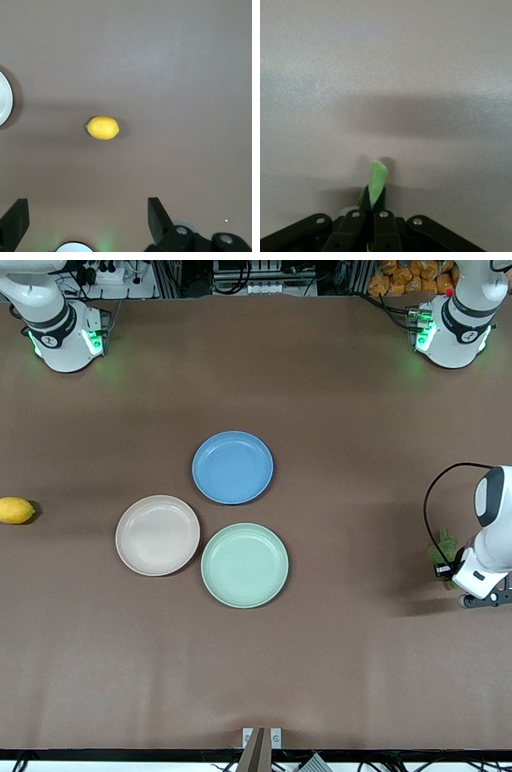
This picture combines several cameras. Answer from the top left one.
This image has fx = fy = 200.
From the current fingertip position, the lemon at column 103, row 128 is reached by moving 19 millimeters right, 13 millimeters up and 375 millimeters forward.
